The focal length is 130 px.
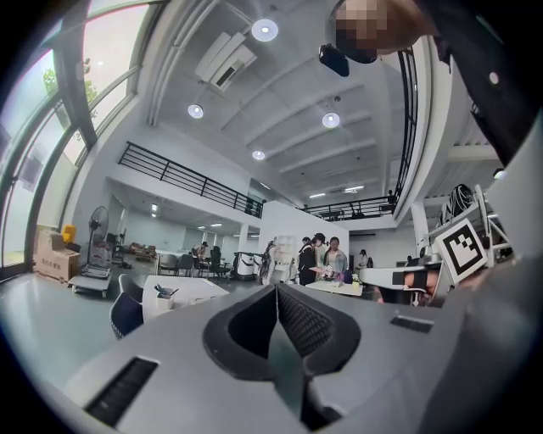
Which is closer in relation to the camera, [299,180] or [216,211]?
[216,211]

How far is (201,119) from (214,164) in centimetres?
199.3

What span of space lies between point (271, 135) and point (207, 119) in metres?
2.761

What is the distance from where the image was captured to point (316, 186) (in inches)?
316.99

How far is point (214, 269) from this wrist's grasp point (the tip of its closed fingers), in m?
4.181

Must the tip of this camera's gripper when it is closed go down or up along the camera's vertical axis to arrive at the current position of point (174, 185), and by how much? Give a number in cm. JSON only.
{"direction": "up", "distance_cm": 112.9}

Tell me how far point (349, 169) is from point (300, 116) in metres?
3.972

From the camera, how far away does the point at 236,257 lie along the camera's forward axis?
4519 mm

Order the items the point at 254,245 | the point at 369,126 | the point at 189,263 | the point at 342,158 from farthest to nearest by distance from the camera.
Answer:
the point at 254,245, the point at 342,158, the point at 369,126, the point at 189,263

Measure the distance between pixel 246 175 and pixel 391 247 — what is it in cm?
714.4

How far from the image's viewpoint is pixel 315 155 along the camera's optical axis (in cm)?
583.3

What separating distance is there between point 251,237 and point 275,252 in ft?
14.679

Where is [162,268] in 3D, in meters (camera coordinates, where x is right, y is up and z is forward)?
(-3.006, -1.348, 2.698)

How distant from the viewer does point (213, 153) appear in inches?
182.14

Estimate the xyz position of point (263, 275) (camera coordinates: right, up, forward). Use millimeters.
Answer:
(-345, -1995, 4221)

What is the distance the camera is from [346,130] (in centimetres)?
421.6

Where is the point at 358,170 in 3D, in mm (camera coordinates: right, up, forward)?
(4738, 2681, 6118)

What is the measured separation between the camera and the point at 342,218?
5.425 metres

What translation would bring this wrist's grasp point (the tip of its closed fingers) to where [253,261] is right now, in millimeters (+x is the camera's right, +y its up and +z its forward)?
(-770, -1576, 4575)

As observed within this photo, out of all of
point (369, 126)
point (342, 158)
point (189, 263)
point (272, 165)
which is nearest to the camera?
point (189, 263)

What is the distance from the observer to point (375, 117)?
10.151 ft

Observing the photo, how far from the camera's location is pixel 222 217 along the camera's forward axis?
479.8 cm

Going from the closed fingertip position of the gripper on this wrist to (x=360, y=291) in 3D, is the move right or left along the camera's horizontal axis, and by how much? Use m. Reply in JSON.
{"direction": "right", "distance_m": 1.033}

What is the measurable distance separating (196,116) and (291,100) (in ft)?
10.473

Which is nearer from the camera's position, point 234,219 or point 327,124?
point 327,124

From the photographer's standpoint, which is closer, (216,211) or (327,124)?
(327,124)

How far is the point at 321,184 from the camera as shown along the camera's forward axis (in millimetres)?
7850
